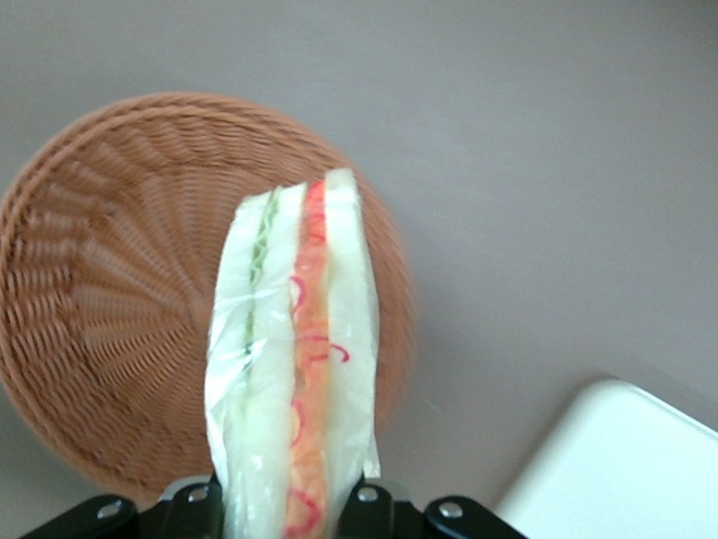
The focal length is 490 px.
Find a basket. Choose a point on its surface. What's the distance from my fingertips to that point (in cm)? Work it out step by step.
Where the fingertips would meet: pixel (297, 453), depth ≈ 16.3 cm
Basket: pixel (111, 227), depth ≈ 36.2 cm
Forward = object depth - fingertip depth = 36.2 - 16.3 = 19.9 cm
Right of the fingertips ≈ -15.4 cm
Down from the fingertips ≈ -10.5 cm
Distance = √(forward² + right² + down²) = √(19.9² + (-15.4)² + (-10.5)²) = 27.3 cm
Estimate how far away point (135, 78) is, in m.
0.352
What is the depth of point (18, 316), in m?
0.345
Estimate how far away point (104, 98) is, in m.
0.355
